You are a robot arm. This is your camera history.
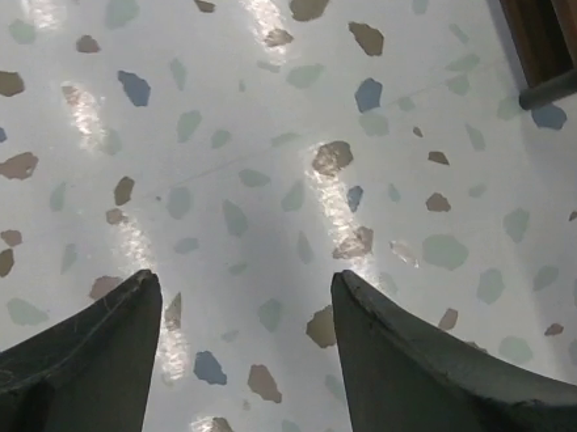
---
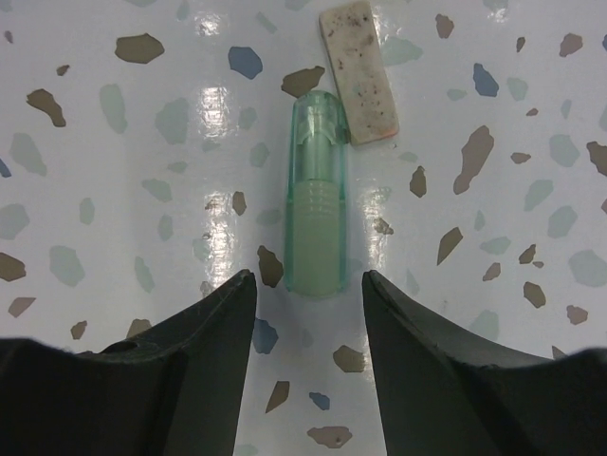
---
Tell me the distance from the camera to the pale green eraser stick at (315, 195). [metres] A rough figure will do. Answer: 0.15
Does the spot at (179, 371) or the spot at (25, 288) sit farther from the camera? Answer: spot at (25, 288)
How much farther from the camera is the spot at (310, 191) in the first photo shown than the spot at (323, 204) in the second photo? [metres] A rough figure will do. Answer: 0.08
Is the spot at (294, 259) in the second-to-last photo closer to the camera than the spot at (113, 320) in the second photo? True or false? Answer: False
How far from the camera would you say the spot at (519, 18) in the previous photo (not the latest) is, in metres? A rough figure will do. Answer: 0.23
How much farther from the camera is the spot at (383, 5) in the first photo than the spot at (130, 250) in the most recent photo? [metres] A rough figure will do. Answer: 0.07
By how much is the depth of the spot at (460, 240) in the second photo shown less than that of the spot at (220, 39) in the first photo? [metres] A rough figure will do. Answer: 0.07
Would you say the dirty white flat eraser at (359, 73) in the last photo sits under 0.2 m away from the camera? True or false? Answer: True
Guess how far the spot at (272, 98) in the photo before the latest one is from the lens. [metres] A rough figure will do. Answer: 0.24
